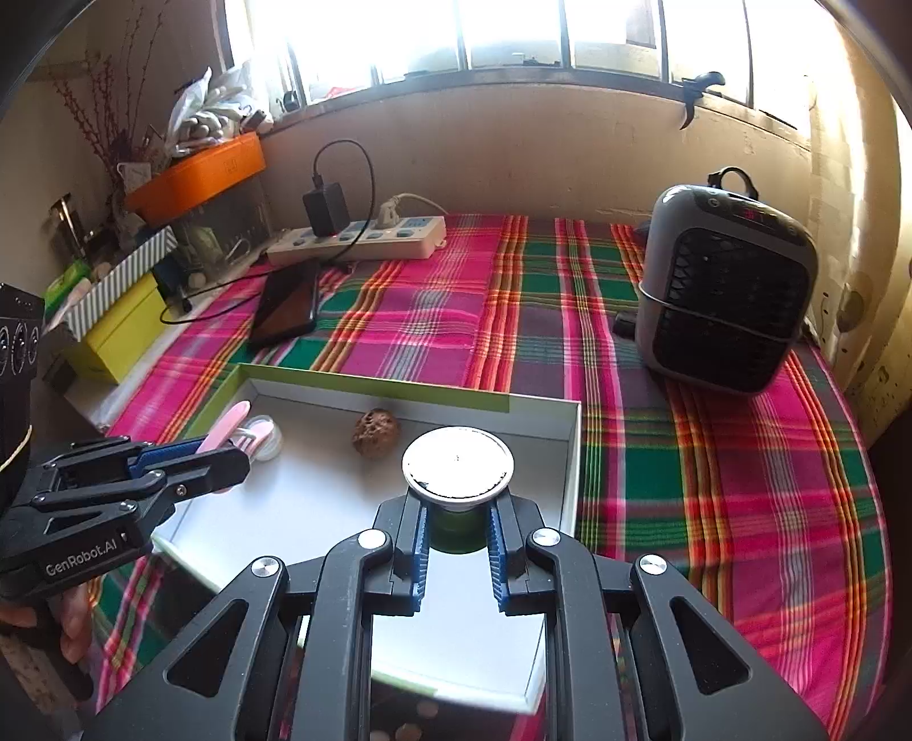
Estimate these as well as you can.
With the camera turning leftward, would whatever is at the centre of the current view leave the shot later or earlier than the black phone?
earlier
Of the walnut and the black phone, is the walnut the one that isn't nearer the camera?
no
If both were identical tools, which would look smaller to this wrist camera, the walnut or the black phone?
the black phone
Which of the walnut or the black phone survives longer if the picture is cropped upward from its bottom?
the black phone
